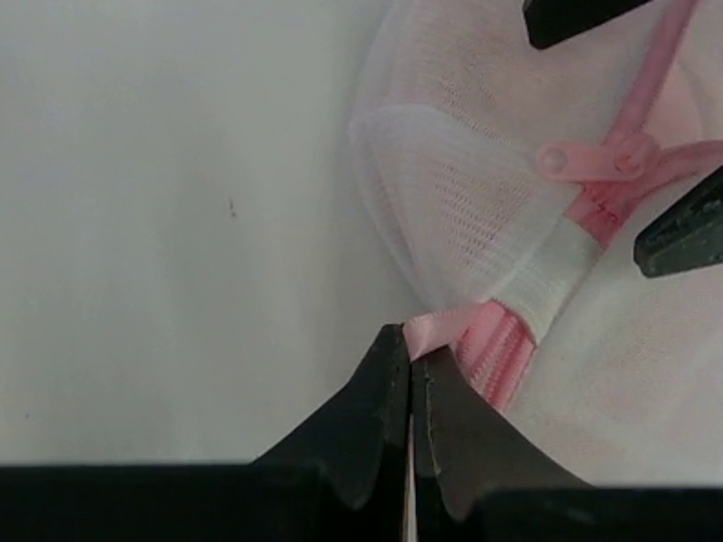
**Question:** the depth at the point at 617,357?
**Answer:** 5.8 inches

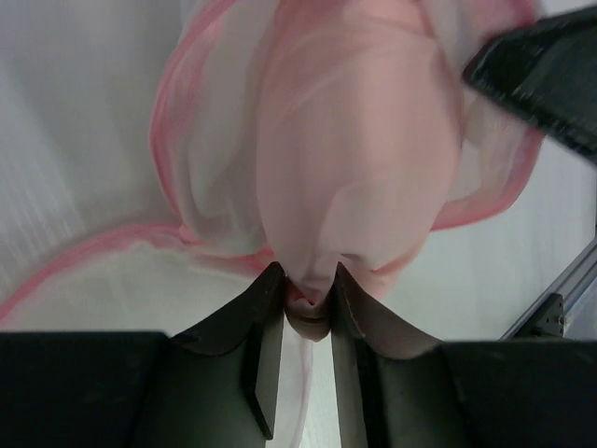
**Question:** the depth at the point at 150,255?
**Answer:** 6.4 inches

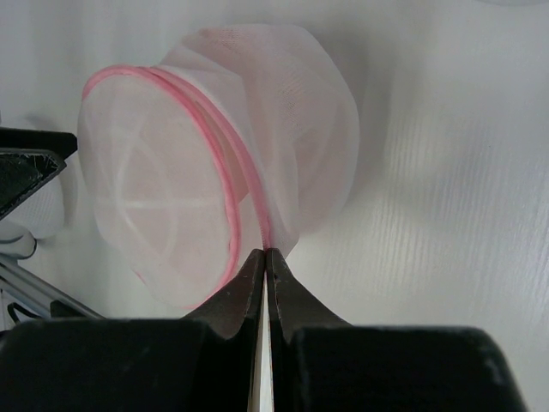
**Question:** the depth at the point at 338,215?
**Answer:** 10.4 inches

